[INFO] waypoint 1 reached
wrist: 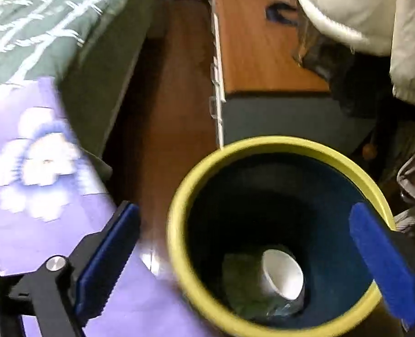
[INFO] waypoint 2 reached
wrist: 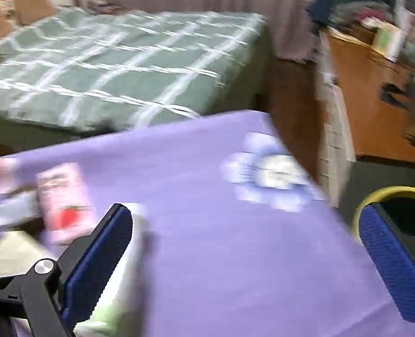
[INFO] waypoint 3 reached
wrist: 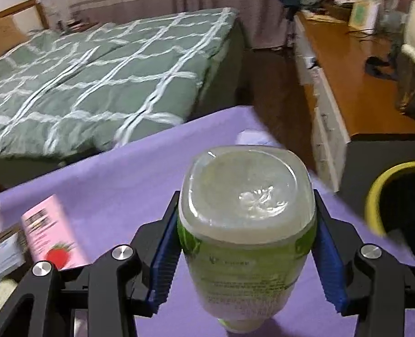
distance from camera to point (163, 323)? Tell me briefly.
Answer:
Its depth is about 21.7 cm.
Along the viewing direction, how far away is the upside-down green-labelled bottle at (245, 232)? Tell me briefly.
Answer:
Looks like 8.1 cm.
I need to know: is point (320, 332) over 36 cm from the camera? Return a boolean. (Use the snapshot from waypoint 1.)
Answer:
False
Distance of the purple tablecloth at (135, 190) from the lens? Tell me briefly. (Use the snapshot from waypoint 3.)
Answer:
That's 33.7 cm.
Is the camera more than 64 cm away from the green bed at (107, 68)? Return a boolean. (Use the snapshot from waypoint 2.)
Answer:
True
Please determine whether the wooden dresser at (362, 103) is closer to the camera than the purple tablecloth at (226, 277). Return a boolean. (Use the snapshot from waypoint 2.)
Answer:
False
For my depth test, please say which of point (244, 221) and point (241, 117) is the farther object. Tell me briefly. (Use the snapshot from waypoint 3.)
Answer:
It would be point (241, 117).
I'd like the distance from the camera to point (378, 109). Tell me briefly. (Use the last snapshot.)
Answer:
It's roughly 70.5 cm from the lens.
